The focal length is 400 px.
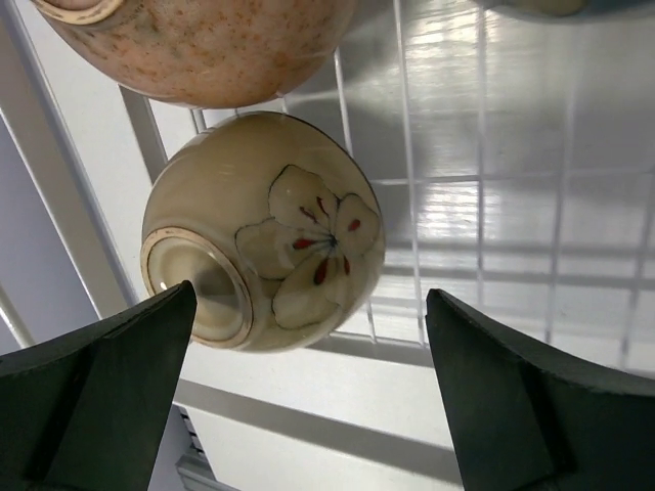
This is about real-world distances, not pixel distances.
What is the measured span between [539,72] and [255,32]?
11.9 cm

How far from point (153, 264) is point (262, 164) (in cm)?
6.0

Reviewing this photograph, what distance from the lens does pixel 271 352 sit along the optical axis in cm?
16.5

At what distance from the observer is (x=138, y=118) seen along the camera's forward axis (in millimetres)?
200

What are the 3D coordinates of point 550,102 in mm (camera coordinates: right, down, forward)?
(94, -61, 166)

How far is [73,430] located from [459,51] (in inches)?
7.39

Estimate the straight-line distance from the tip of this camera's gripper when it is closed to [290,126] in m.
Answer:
0.066

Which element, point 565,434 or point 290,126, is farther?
point 290,126

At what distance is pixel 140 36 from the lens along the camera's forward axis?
0.114 metres

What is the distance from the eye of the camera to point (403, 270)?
0.766 feet

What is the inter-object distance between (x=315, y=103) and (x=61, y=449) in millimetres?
183

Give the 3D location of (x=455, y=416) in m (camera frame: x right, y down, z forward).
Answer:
(0.037, 0.049, 0.115)

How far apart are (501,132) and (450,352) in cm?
11.0

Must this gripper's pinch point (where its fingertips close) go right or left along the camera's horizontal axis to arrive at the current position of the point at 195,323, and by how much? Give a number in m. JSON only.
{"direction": "left", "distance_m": 0.046}

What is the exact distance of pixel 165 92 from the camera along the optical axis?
0.136 m

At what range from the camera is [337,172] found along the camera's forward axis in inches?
6.07

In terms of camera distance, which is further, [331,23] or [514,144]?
[514,144]

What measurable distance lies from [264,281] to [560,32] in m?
0.149

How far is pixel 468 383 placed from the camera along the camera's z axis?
0.105 meters

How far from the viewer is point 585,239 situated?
0.184m

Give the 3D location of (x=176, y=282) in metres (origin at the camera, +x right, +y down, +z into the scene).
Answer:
(-0.058, 0.013, 0.155)

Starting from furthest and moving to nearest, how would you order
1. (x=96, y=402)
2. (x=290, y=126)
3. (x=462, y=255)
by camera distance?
(x=462, y=255) → (x=290, y=126) → (x=96, y=402)

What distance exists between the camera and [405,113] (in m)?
0.193

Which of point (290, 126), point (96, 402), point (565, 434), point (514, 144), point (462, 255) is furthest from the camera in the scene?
point (462, 255)

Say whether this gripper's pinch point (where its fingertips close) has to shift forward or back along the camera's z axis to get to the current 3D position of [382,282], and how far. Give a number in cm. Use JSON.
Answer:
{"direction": "forward", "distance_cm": 9.5}

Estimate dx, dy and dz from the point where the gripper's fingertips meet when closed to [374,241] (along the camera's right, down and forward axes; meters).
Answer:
(0.026, -0.020, 0.015)

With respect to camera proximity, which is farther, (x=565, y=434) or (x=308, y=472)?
(x=308, y=472)
